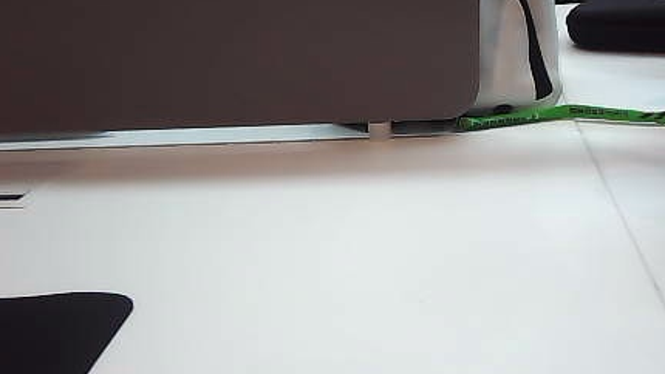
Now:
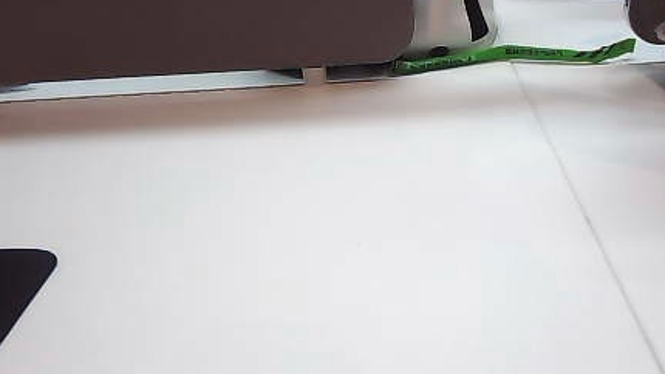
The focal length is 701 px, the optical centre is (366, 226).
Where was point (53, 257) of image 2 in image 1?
[129, 301]
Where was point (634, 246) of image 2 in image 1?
out of view
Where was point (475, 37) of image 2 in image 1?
[539, 96]
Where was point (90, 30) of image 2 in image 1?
[170, 83]
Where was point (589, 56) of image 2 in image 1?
[656, 117]
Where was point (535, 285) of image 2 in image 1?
[601, 351]
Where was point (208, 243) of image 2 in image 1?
[275, 293]
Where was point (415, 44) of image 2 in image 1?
[479, 101]
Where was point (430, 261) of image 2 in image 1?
[494, 322]
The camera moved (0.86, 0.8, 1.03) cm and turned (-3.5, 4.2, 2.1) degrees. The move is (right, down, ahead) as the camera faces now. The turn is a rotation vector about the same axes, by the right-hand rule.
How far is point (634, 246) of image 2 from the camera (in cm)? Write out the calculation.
In image 1: out of view, so can't triangulate
Estimated depth ≈ 41.1 cm
